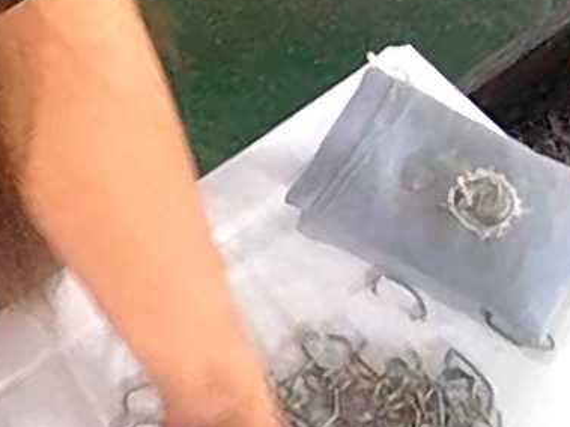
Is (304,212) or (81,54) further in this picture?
(304,212)

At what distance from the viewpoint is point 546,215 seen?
1.660 feet

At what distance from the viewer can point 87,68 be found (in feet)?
0.946

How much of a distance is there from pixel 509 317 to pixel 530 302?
1.4 cm

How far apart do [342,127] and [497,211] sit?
0.101 metres

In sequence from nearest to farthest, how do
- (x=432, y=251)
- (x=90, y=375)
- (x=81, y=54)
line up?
(x=81, y=54)
(x=90, y=375)
(x=432, y=251)

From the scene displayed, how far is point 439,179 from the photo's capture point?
51.2 centimetres

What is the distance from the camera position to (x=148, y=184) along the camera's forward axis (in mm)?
305

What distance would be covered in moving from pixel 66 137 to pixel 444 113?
0.308 meters

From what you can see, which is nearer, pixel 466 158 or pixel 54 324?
pixel 54 324

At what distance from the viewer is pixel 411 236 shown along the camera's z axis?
1.682ft

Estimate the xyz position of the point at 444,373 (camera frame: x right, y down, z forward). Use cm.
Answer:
(8.8, 8.9, 48.5)

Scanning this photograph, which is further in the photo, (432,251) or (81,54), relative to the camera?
(432,251)

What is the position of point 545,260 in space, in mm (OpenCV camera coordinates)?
(146, 27, 503)

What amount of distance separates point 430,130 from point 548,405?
0.173 meters

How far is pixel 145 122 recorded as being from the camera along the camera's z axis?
0.992 ft

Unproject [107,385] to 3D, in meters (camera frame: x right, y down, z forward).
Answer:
(-0.097, 0.094, 0.461)

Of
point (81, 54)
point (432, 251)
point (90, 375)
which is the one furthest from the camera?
point (432, 251)

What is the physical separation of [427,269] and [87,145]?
10.57 inches

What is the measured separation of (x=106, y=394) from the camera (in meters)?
0.459

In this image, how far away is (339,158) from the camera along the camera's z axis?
1.693ft

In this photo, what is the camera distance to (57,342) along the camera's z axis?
46.7 centimetres

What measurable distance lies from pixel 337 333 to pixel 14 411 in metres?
0.185
